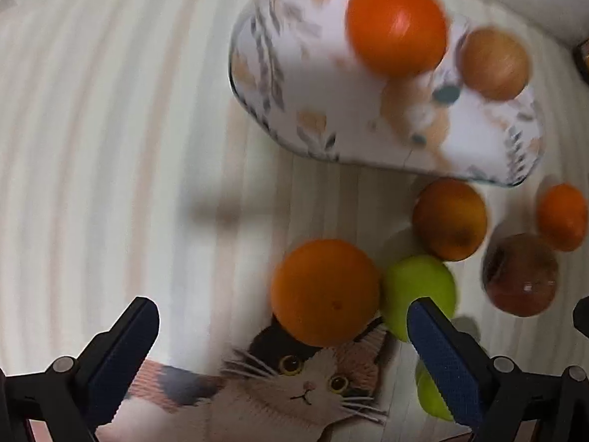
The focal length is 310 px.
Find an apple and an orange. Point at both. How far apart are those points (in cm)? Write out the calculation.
Apple: pixel (416, 277), depth ≈ 16.6 cm
Orange: pixel (324, 286), depth ≈ 15.8 cm
Difference in the image plane ≈ 5.7 cm
Depth difference = 16.6 − 15.8 = 0.8 cm
Distance = √(difference in the image plane² + depth difference²) = √(5.7² + 0.8²) = 5.8 cm
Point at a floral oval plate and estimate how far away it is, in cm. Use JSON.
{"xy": [297, 75], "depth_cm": 21.2}
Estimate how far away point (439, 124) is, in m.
0.21
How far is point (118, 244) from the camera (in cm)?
20.1
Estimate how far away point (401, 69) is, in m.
0.18
